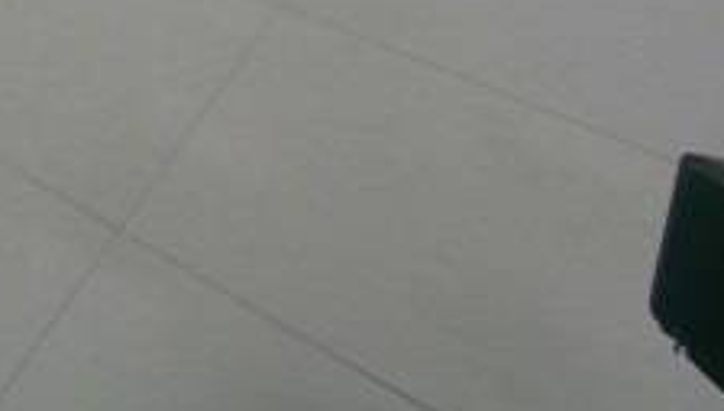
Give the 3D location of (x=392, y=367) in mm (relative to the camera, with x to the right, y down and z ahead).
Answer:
(7, 41, 188)

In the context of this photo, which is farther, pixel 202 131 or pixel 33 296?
pixel 202 131

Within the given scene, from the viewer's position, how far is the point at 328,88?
220mm

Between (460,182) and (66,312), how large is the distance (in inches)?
4.62

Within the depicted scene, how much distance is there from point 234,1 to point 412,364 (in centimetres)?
13.1

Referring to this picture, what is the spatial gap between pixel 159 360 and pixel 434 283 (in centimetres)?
7.6

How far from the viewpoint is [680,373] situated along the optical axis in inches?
7.51

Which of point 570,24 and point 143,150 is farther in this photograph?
point 570,24

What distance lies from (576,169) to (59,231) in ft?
0.49

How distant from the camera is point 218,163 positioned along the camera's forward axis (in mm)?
209

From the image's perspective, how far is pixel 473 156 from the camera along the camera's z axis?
0.21 metres

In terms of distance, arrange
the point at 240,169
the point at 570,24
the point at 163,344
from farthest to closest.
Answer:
the point at 570,24
the point at 240,169
the point at 163,344

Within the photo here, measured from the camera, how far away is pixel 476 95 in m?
0.22

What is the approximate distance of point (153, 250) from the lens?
0.20 metres

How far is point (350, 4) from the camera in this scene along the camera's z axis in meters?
0.23

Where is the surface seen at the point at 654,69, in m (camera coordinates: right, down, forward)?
(0.087, -0.042, 0.226)

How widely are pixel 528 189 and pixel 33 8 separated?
175 mm

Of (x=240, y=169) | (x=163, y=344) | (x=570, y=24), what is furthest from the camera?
(x=570, y=24)

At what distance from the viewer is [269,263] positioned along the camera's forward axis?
0.20m

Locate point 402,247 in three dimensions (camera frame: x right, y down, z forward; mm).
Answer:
(10, 11, 201)

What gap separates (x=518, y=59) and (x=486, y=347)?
0.296 ft

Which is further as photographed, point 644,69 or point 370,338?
point 644,69

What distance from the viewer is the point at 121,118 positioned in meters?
0.21
